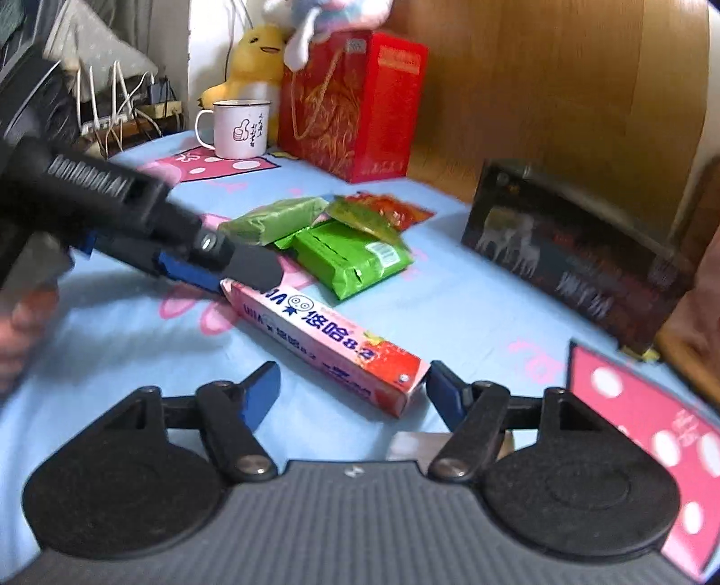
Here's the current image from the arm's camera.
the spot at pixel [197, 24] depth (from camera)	55 cm
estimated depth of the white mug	44 cm
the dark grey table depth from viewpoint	No dark grey table visible
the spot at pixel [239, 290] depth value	19 cm
